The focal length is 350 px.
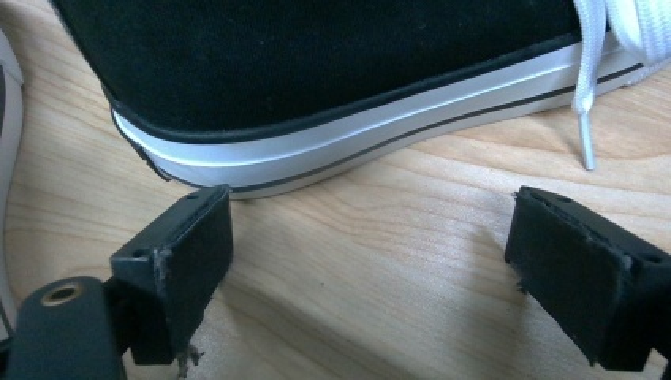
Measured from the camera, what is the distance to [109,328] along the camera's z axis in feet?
0.161

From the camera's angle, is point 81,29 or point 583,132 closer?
point 81,29

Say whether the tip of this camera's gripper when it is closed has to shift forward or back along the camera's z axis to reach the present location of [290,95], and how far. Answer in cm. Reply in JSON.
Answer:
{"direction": "back", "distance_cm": 3.2}

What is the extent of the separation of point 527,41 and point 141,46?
0.319 ft

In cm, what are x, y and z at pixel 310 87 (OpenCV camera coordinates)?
(-0.6, -2.4, 8.1)

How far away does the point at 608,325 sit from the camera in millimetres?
61

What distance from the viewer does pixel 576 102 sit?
109 mm

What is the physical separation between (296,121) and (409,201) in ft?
0.153

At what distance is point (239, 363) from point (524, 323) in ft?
0.254

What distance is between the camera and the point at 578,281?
68mm

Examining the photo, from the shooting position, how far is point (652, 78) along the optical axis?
0.135 metres

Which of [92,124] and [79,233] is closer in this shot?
[79,233]

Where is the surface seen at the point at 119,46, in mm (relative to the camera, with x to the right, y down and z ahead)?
(-43, -29, 68)

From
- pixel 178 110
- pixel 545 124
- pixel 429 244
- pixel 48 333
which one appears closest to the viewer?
pixel 48 333

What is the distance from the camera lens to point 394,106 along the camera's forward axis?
0.307ft

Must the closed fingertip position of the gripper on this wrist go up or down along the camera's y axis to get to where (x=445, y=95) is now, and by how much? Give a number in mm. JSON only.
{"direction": "up", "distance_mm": 33}

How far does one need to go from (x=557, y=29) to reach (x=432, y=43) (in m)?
0.040

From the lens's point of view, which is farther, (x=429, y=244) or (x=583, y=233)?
(x=429, y=244)

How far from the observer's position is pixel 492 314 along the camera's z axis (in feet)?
0.310

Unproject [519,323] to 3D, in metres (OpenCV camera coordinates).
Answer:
(0.051, 0.037, 0.093)

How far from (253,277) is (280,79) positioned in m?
0.056

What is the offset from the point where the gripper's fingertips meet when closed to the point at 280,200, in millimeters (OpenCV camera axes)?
(-26, -3, -1)

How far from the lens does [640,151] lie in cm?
11.9

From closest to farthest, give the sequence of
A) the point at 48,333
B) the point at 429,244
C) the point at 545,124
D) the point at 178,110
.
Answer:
the point at 48,333, the point at 178,110, the point at 429,244, the point at 545,124

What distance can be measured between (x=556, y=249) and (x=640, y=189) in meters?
0.068

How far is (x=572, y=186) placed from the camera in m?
0.113

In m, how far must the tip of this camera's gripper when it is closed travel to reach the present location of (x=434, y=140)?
0.037
